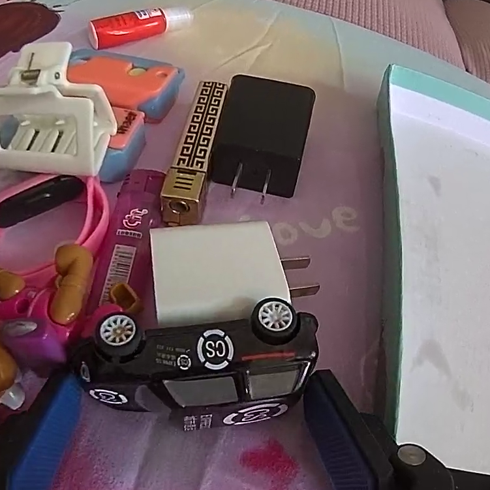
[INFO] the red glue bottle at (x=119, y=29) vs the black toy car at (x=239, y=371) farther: The red glue bottle.
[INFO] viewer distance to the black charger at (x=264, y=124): 16.3 cm.
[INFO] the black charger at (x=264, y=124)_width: 3.7 cm.
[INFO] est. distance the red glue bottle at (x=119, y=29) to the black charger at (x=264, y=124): 14.4 cm.
